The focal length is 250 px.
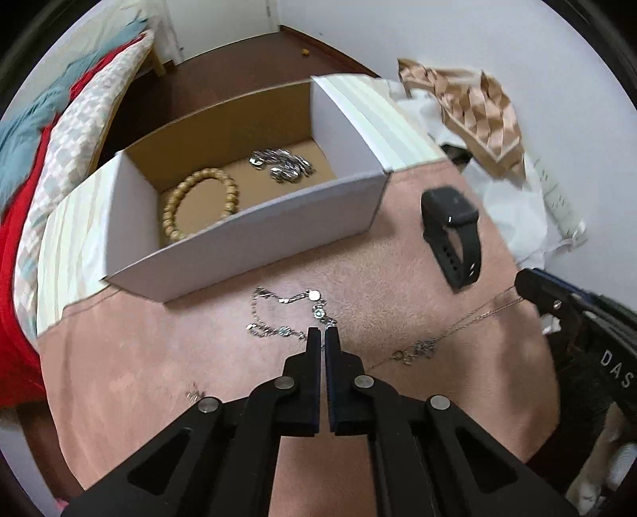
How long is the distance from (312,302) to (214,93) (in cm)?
132.1

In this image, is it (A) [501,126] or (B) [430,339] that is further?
(A) [501,126]

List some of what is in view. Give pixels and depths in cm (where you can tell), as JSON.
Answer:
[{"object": "open white cardboard box", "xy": [247, 238], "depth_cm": 12.7}, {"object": "fine thin necklace", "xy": [425, 347]}, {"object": "pink blanket", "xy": [398, 278], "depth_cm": 17.0}, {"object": "black smartwatch", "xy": [454, 235]}, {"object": "silver bracelet", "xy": [287, 313]}]

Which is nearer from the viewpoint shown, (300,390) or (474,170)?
(300,390)

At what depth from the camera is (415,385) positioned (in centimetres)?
14.5

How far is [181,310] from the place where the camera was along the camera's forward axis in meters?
0.160

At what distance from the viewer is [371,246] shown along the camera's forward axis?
17.7 cm

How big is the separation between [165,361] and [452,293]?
0.730 ft

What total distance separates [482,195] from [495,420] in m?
0.576

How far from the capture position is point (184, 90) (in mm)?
974

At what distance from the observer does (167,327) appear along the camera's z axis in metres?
0.155

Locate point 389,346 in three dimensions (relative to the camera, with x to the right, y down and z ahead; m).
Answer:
(0.046, 0.052, 0.154)

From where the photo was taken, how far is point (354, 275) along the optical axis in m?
0.170

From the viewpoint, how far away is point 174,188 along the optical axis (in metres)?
0.193

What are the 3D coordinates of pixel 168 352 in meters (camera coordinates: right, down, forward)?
(-0.114, 0.062, 0.150)

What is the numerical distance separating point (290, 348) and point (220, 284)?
0.067 m

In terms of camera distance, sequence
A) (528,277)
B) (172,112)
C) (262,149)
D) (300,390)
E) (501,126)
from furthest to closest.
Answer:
(172,112), (501,126), (262,149), (528,277), (300,390)

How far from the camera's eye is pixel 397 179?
0.199m
